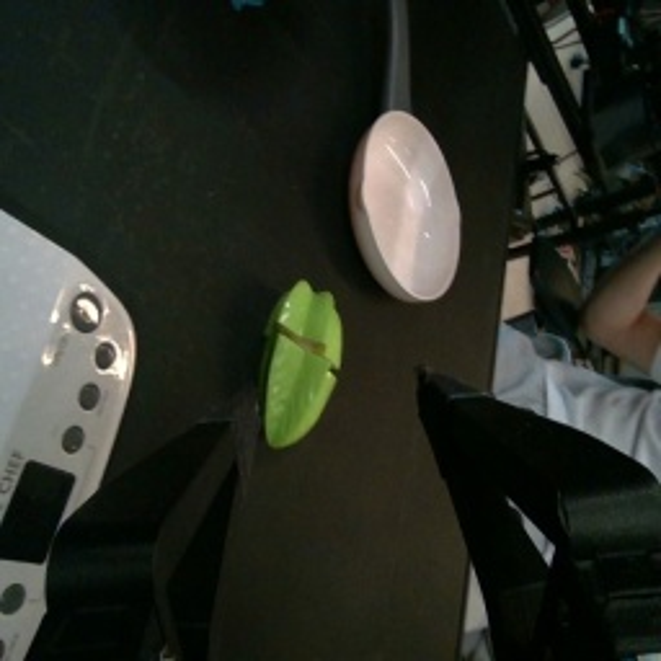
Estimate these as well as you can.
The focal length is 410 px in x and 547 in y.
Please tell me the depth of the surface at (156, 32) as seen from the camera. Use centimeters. 23.0 cm
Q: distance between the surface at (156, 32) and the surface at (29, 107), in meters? 0.076 m
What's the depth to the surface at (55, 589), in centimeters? 6.9 cm
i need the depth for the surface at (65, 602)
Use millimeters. 69 mm
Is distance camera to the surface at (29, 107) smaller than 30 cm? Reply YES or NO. YES
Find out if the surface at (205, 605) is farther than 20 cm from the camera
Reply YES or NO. NO
